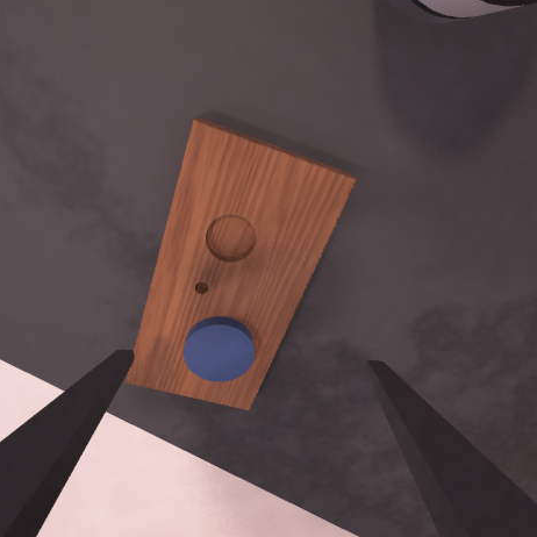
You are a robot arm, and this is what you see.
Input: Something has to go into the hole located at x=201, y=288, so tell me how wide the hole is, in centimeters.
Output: around 0.6 centimetres
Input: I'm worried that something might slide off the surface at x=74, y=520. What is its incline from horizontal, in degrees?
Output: around 0 deg
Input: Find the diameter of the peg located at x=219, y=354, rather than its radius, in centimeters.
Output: around 3.2 centimetres
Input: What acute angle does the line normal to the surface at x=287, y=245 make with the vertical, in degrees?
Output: around 0 deg
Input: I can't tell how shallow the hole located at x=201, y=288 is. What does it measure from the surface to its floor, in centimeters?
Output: around 0.4 centimetres
